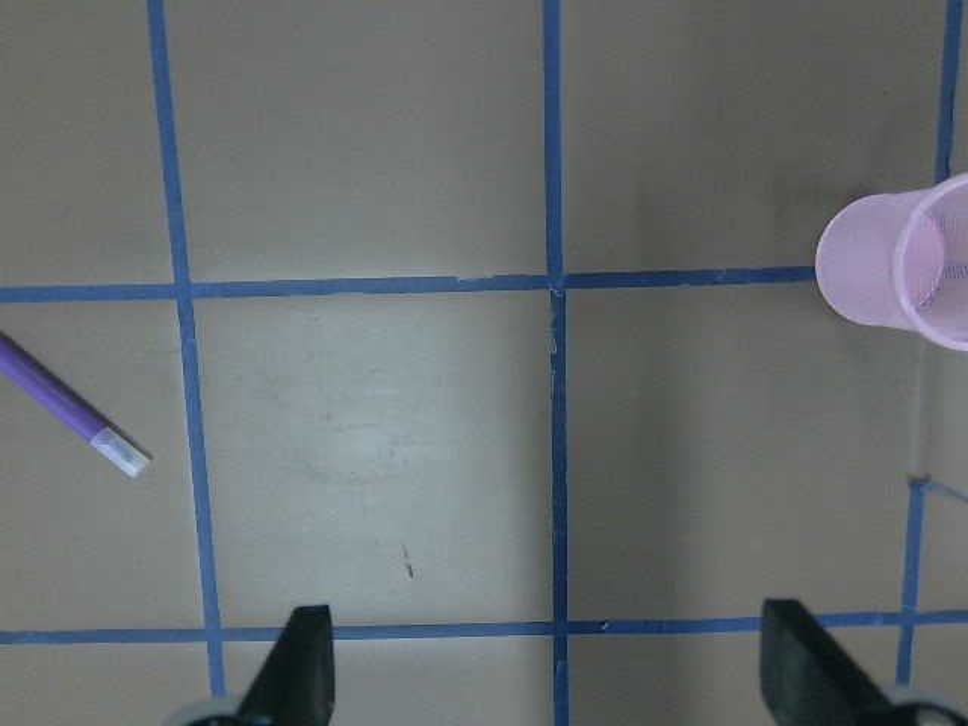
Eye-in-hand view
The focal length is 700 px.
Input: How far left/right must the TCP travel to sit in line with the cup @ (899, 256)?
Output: right 7.5 inches
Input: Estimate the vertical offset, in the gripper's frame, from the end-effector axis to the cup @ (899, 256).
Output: up 3.5 inches
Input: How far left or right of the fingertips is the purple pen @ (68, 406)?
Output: left 11.3 inches
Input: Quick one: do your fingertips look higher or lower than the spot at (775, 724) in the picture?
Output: higher
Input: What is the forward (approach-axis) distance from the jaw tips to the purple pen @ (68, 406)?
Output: 11.6 inches
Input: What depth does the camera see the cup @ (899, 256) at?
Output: 13.6 inches
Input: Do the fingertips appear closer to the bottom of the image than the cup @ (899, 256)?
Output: yes
